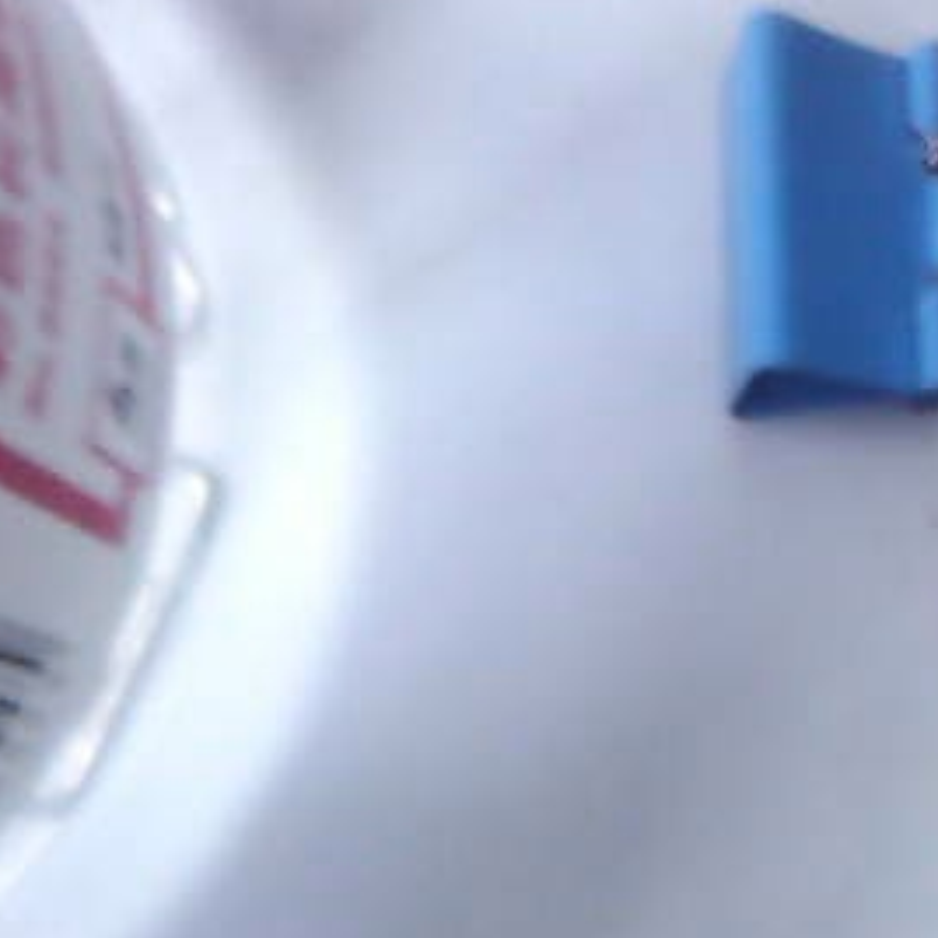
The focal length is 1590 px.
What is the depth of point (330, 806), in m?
0.11
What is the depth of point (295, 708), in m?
0.12
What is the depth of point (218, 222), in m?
0.12
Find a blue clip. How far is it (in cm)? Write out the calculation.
Location: (845, 218)
Edge pixels: (836, 41), (847, 401)
Span in pixels = √((847 - 836)² + (401 - 41)²) = 360 px
Physical span ≈ 2.5 cm
Distance from the camera = focal length × physical span / span in pixels = 1590 × 2.5 / 360 = 11.0 cm
